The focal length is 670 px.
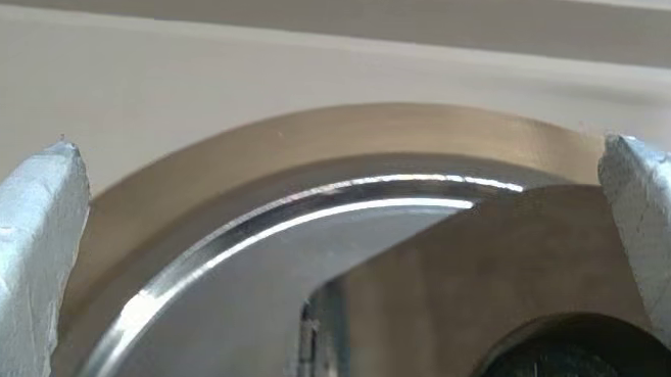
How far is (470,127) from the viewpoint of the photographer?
0.764 feet

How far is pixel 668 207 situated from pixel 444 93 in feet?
0.535

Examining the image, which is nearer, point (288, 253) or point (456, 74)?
point (288, 253)

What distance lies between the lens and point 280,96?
0.250 meters

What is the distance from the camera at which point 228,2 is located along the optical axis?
26.9 cm

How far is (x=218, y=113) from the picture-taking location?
241 millimetres

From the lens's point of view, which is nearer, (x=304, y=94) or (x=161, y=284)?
(x=161, y=284)

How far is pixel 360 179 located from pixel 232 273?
0.170ft

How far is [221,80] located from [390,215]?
0.089 metres

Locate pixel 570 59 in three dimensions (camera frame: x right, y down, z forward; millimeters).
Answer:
(94, -52, 277)

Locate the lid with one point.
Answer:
(203, 335)

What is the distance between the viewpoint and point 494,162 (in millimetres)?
225

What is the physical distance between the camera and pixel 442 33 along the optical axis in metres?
0.273

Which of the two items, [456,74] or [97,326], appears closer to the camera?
[97,326]

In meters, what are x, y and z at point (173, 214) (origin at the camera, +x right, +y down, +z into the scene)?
(-0.050, 0.008, 0.201)

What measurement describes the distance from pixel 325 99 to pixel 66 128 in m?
0.095

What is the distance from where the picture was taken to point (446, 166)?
22.2 cm

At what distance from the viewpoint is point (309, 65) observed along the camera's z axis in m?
0.262
